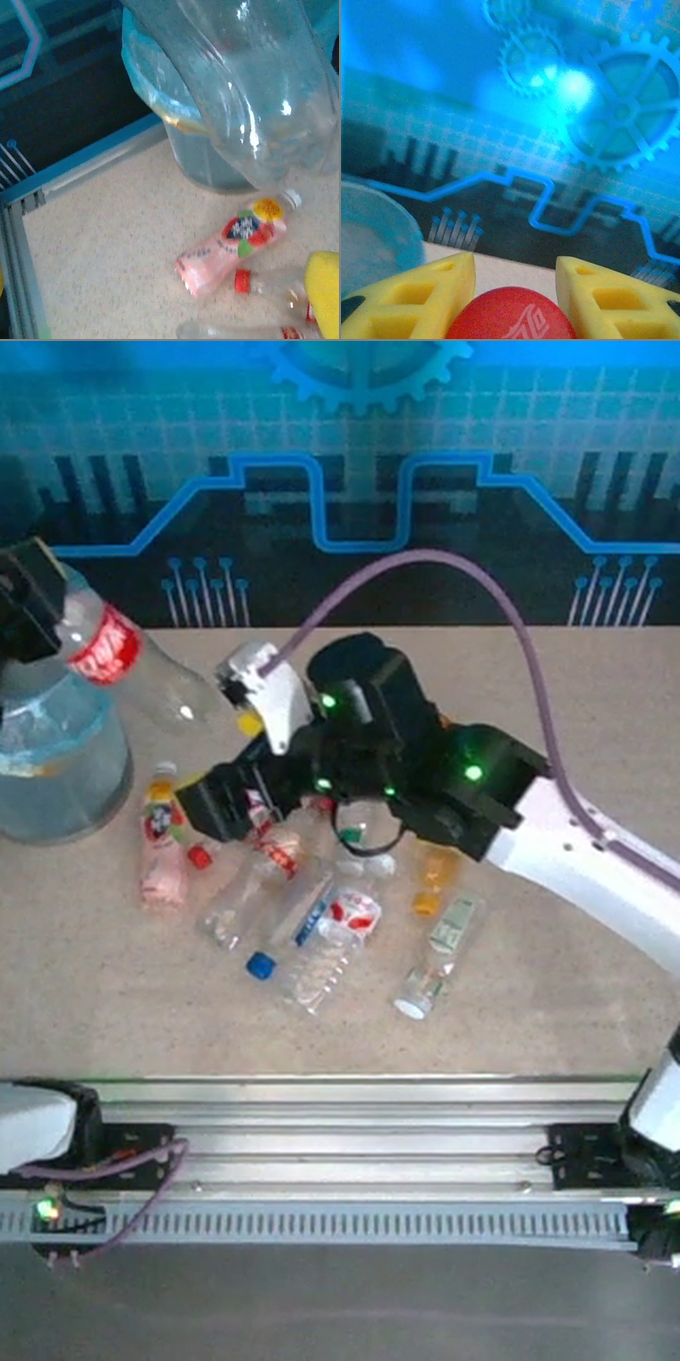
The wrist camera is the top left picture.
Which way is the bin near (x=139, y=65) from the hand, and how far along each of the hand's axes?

Left: 1.3 centimetres, up: 0.7 centimetres and forward: 30.0 centimetres

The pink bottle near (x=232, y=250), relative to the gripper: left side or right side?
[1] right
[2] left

[1]

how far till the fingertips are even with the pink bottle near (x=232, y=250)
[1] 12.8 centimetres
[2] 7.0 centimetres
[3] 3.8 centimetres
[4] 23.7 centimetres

[4]

